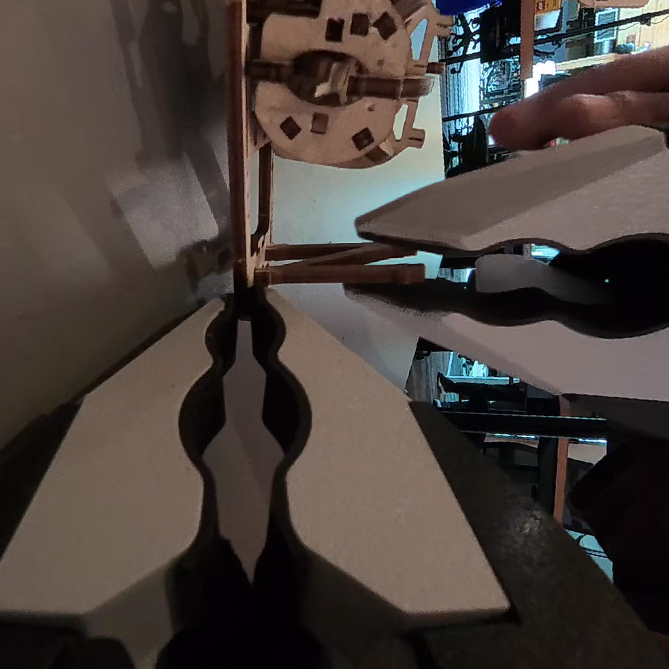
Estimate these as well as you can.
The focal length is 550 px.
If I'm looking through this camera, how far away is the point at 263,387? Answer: 18cm.
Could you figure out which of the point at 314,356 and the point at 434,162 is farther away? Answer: The point at 434,162.
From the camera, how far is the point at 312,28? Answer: 12cm.
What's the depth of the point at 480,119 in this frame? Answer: 358cm.
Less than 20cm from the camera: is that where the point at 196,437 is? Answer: Yep.
